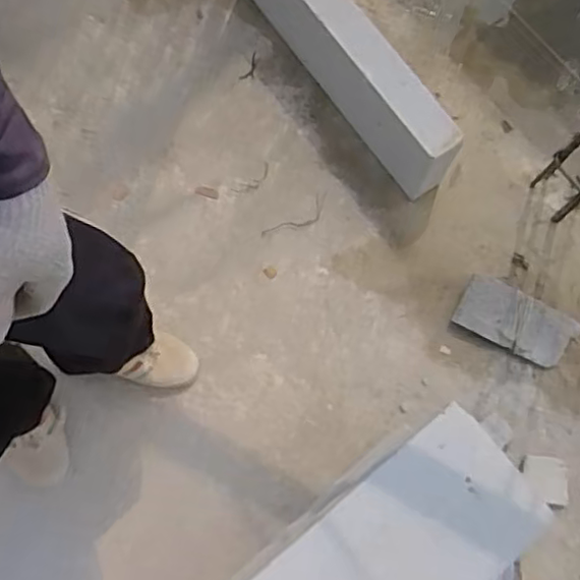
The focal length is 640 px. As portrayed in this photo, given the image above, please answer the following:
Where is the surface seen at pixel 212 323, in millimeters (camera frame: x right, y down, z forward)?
(-137, 55, 1160)

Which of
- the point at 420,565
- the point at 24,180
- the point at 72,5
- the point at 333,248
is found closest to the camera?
the point at 24,180

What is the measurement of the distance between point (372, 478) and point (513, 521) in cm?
19.0

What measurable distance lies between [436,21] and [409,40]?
0.223 feet

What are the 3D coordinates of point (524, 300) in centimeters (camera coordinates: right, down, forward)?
(40.9, 1.6, 111.3)

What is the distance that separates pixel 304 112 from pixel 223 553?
31.26 inches

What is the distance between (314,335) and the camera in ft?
3.793

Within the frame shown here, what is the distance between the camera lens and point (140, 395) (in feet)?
3.659

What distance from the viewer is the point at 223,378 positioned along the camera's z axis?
1.137 m

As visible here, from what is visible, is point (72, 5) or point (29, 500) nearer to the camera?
point (29, 500)

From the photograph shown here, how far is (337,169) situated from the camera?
4.014 feet

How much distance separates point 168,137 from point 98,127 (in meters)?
0.140

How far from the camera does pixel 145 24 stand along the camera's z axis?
1.294 meters

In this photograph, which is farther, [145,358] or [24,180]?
[145,358]

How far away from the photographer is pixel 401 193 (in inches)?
47.42

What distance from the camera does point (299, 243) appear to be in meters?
1.190

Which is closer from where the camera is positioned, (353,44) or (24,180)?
(24,180)

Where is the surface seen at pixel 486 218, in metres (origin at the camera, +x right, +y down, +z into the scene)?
(0.372, -0.137, 1.193)

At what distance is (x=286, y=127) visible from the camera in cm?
124.0

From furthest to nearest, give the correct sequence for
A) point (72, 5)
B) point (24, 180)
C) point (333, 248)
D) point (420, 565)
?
point (72, 5)
point (333, 248)
point (420, 565)
point (24, 180)

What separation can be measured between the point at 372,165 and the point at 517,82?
0.357 metres

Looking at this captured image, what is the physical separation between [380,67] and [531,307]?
48.9 cm

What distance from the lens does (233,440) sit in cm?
111.4
